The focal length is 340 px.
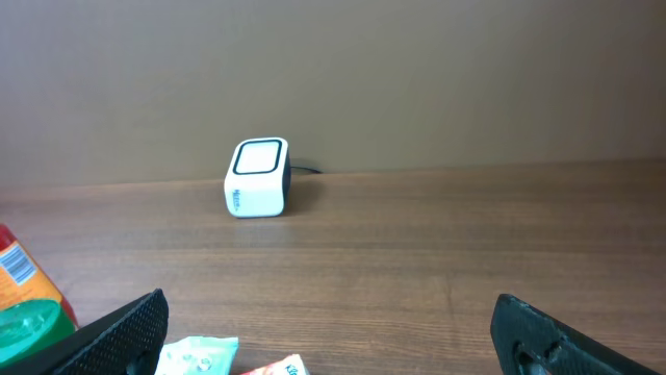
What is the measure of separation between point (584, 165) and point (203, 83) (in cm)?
67.3

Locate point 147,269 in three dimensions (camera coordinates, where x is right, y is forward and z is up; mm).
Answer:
(-234, 430, -106)

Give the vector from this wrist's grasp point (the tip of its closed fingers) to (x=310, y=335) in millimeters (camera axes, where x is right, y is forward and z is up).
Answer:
(-17, 218, -104)

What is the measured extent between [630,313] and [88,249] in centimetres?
64.7

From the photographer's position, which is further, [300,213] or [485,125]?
[485,125]

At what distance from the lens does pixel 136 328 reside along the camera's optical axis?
8.0cm

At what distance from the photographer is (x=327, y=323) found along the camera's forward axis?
324 mm

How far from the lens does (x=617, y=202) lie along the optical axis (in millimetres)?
460

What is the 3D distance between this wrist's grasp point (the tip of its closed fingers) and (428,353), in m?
0.23

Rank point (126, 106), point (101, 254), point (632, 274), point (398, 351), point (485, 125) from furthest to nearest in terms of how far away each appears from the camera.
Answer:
point (126, 106), point (485, 125), point (101, 254), point (632, 274), point (398, 351)

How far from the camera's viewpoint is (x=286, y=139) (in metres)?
0.62

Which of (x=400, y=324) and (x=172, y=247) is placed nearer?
(x=400, y=324)

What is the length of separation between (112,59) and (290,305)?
54.6 cm

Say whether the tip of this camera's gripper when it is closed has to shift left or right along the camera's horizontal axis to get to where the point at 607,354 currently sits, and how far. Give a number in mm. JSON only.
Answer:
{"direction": "right", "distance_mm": 51}

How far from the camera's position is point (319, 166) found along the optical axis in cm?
64.1

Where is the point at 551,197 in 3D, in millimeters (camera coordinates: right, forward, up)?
(323, 488, -16)

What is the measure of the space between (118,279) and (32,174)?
1.656 ft

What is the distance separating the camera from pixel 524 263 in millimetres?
373

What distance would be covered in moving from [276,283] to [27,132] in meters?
0.66

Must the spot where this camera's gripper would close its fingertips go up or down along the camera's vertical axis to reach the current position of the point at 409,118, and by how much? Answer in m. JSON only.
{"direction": "up", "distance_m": 0.152}

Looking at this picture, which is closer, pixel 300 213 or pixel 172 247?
pixel 172 247

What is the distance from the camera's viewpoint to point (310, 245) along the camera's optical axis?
1.452ft

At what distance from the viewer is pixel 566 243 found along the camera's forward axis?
1.295 ft

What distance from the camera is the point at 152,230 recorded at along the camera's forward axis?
1.695 feet

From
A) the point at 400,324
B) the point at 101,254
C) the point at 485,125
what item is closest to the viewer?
the point at 400,324

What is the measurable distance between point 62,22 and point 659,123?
1.00 meters

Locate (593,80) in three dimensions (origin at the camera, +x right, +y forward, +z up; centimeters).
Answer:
(41.4, 52.4, 16.6)
